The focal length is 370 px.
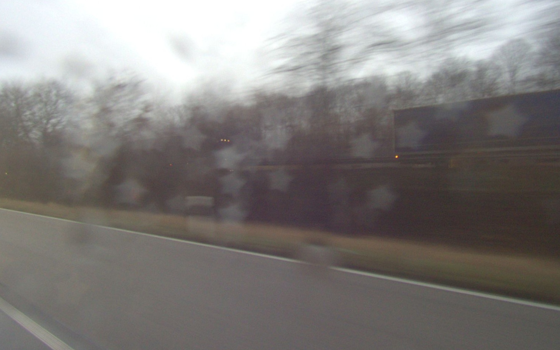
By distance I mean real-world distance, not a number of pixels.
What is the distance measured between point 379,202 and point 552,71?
17.9 feet

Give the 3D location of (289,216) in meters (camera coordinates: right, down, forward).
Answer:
(0.30, 1.38, 12.84)

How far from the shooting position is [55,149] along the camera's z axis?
26.2 metres

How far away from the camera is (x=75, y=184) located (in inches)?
850

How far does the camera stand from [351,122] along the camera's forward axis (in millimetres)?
13642

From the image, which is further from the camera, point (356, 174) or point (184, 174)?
point (184, 174)

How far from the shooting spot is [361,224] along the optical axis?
10.8m

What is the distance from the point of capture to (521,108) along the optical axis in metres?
9.58

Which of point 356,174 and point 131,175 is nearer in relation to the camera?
point 356,174

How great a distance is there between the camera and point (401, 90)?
1422 cm

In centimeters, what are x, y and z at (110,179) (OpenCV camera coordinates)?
(-913, 25, 1935)

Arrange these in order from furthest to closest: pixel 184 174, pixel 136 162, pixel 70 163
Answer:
pixel 70 163, pixel 136 162, pixel 184 174

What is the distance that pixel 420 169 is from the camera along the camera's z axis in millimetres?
12955

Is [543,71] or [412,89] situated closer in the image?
[543,71]

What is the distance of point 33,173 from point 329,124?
2275 centimetres

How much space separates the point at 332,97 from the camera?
1691 centimetres

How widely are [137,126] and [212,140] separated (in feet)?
21.8

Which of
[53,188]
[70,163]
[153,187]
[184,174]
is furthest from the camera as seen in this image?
[53,188]

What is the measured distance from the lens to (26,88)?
36229 millimetres

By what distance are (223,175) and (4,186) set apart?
2602cm

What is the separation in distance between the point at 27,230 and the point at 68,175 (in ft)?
45.8

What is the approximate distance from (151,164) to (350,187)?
10.2 m

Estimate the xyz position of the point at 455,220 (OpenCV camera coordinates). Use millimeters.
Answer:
(4899, 1238, 10728)
